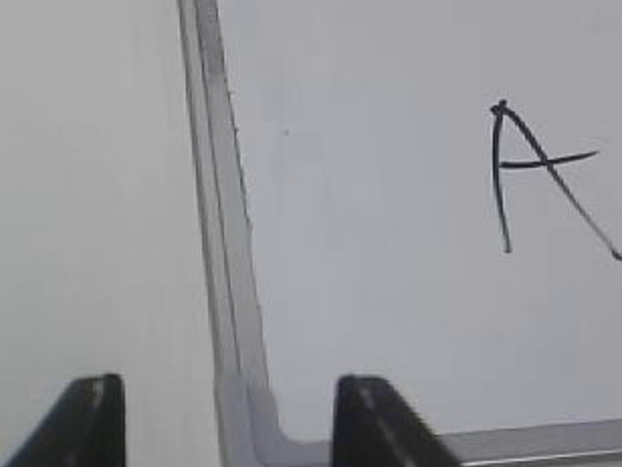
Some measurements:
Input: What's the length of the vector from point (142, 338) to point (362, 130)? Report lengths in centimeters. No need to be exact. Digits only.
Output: 14
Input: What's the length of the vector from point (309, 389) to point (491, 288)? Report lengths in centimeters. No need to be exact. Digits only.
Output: 9
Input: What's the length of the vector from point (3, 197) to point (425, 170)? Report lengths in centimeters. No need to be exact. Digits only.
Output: 18
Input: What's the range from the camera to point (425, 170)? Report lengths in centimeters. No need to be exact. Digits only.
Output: 44
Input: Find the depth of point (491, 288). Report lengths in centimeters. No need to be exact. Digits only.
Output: 40
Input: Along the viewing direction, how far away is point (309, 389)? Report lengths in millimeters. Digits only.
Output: 374
